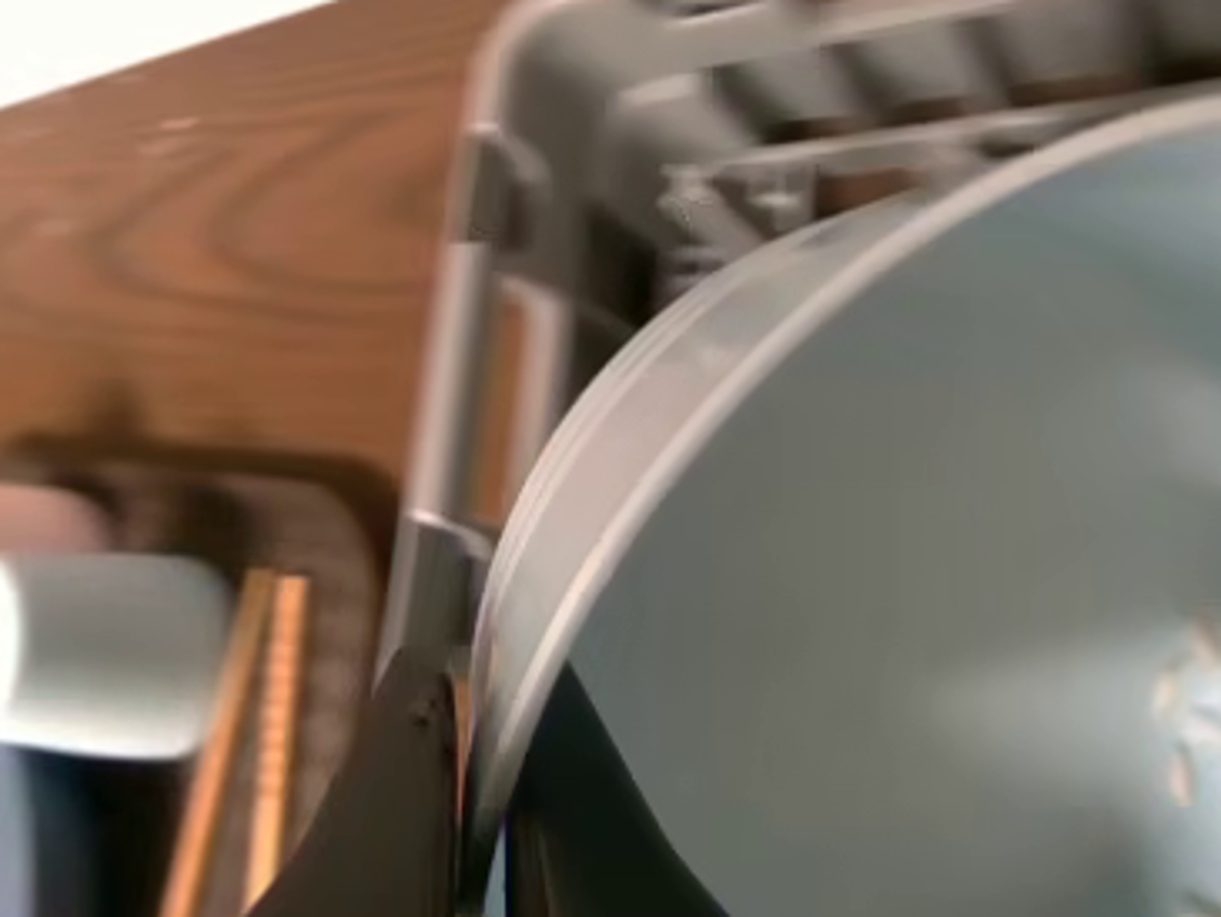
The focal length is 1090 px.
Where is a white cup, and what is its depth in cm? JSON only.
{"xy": [71, 640], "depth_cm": 35.1}
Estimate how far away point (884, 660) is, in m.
0.143
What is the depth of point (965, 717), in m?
0.146
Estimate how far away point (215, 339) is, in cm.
46.2
